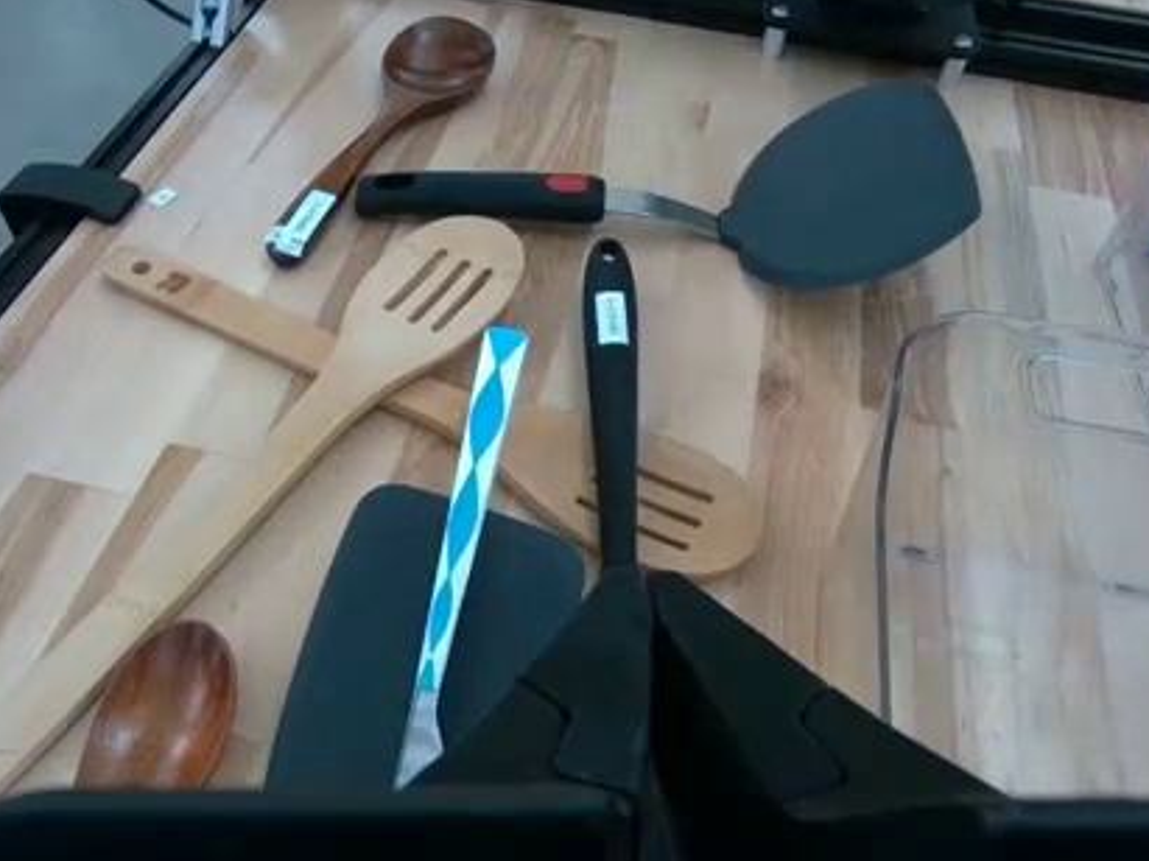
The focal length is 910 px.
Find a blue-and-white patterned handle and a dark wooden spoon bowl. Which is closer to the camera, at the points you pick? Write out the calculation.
Blue-and-white patterned handle: at (507, 345), depth ≈ 30.1 cm
Dark wooden spoon bowl: at (163, 717), depth ≈ 27.1 cm
Compare the depths: 27.1 < 30.1
Closer: dark wooden spoon bowl
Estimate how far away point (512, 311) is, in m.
0.403
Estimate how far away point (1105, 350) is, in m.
0.413
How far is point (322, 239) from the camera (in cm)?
42.5
